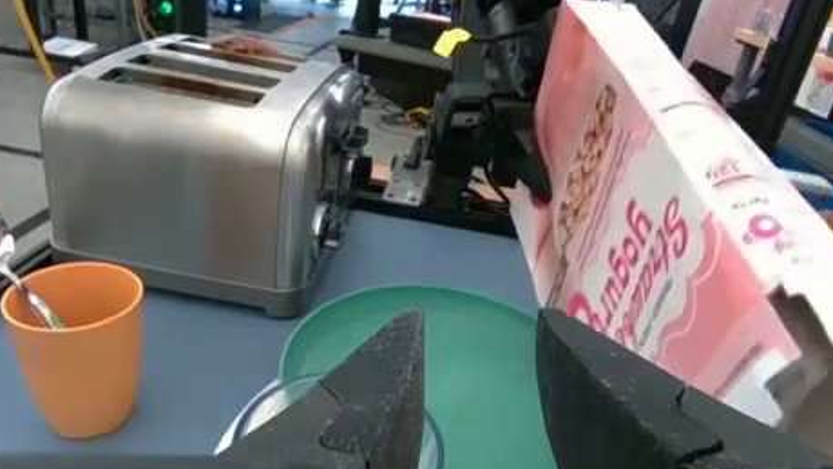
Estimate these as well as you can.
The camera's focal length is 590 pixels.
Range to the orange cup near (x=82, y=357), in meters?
0.362 m
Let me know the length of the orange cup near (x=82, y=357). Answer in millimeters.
118 mm
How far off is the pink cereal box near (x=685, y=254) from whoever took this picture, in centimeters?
25.0 cm
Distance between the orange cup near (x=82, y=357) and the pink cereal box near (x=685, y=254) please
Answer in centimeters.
35.0 cm
